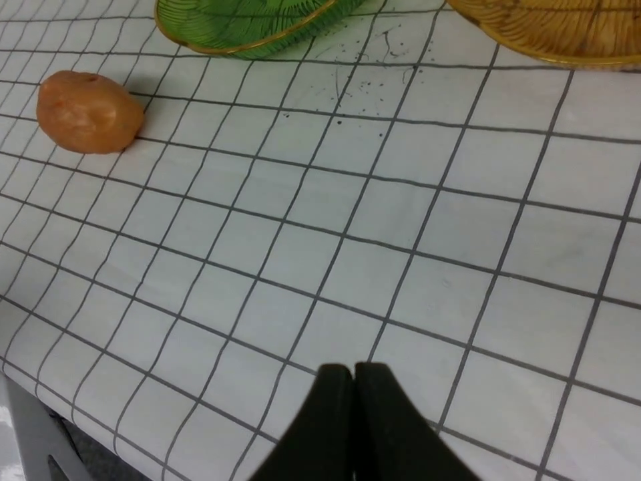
1. Ignore everything else; how wide is the table potato?
Around 82 mm
2. the depth at the table potato?
Around 457 mm
